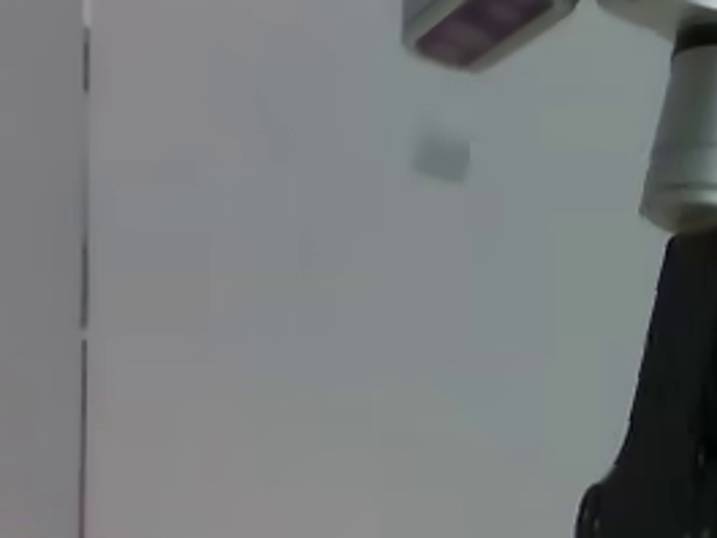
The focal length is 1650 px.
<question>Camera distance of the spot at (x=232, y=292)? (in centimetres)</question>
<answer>89.5 centimetres</answer>
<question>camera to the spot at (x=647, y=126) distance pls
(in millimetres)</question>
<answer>821 millimetres</answer>
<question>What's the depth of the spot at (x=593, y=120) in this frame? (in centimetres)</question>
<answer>82.9 centimetres</answer>
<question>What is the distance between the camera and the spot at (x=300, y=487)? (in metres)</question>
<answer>0.889 metres</answer>
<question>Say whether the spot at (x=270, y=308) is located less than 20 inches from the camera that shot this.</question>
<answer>no</answer>
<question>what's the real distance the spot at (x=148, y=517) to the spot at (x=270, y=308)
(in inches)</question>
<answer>5.3 inches</answer>
